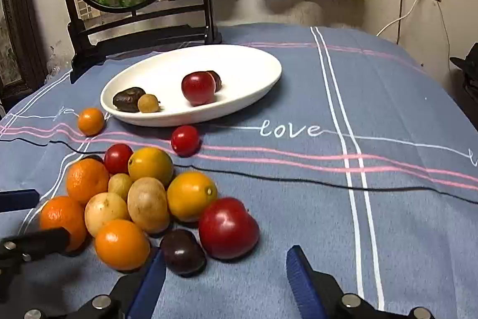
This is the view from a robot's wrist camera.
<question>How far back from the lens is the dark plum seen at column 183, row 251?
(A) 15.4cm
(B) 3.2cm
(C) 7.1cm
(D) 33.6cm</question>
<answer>A</answer>
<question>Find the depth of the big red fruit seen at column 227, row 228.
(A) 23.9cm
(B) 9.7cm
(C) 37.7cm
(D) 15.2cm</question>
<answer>D</answer>
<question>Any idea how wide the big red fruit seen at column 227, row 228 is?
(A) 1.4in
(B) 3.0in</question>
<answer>A</answer>
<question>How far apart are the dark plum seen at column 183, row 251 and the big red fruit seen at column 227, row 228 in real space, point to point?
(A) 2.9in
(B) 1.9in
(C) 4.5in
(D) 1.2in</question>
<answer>D</answer>
